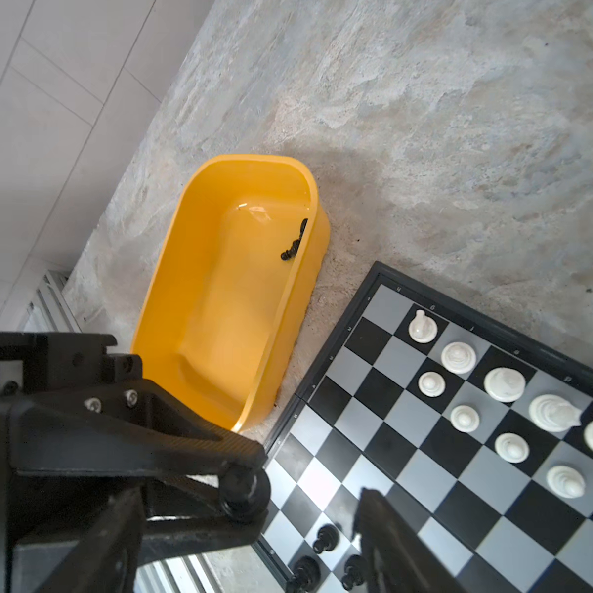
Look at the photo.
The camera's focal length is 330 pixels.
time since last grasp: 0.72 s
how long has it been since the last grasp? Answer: it's been 0.72 s since the last grasp.
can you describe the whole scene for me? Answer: a black gripper reaches in from the lower left over a chessboard with white pieces on the far side and a few black ones near the gripper. beside the board is a yellow-orange bin with a small black object inside. it's all on a stone-look surface, with pale tiles visible in the upper left corner.
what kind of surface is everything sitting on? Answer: a mottled grey and beige stone-look surface
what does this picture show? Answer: a black robot gripper over a chessboard with white and black pieces, next to a yellow-orange container.
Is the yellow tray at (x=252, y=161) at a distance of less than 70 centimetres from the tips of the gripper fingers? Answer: Yes.
